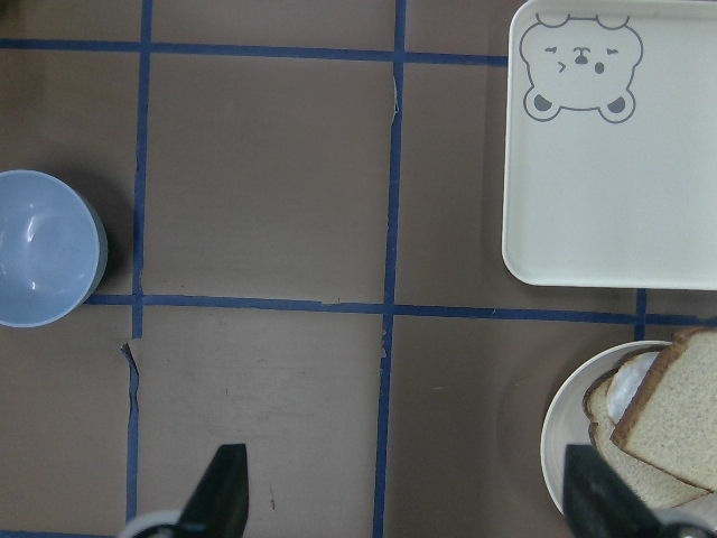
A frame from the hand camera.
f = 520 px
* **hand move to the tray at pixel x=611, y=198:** 8.8 inches to the right, then 3.5 inches up, then 13.5 inches forward
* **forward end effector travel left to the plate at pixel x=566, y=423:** 12.7 inches
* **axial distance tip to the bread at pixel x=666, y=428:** 11.2 inches
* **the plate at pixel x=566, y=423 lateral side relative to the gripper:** right
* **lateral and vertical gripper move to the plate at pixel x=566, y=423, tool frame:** 7.2 inches to the right, then 4.8 inches down
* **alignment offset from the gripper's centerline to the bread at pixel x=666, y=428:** 10.0 inches to the right, then 4.4 inches down
